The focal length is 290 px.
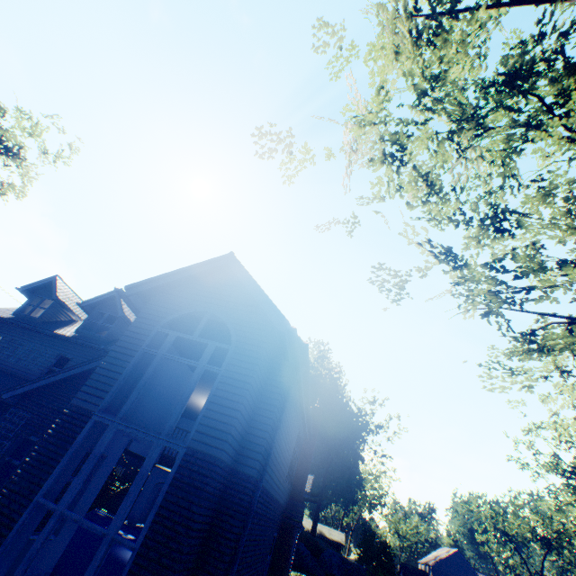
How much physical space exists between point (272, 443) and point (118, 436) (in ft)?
17.5

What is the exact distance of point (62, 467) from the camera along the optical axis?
6.13 m

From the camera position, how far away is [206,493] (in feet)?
18.4

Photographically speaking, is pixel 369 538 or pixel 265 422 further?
pixel 369 538

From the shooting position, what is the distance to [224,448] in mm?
6109

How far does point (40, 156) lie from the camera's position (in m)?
22.0

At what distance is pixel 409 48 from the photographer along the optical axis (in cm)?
421

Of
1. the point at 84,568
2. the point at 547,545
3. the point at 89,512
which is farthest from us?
the point at 547,545

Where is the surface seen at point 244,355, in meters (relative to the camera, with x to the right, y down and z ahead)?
(-1.14, 1.77, 7.51)

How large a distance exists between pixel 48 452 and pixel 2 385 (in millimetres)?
10668

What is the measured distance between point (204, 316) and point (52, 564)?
25.4 feet

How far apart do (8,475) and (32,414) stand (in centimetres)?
190

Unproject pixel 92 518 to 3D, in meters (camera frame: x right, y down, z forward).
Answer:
(-10.75, 12.67, 15.81)

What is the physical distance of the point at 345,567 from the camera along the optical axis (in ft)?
108

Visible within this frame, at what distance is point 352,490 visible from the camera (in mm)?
59281

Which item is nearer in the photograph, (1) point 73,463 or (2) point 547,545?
(1) point 73,463

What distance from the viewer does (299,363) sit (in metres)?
8.98

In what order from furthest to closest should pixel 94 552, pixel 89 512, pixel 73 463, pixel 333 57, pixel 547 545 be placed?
pixel 547 545, pixel 89 512, pixel 94 552, pixel 73 463, pixel 333 57

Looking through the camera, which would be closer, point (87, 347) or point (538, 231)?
point (538, 231)

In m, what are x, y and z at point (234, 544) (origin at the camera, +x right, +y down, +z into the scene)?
(-1.15, 5.50, 6.16)

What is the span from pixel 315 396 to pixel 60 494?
43.0 m

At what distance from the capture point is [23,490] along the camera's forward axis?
5879mm

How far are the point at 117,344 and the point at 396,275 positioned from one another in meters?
7.52
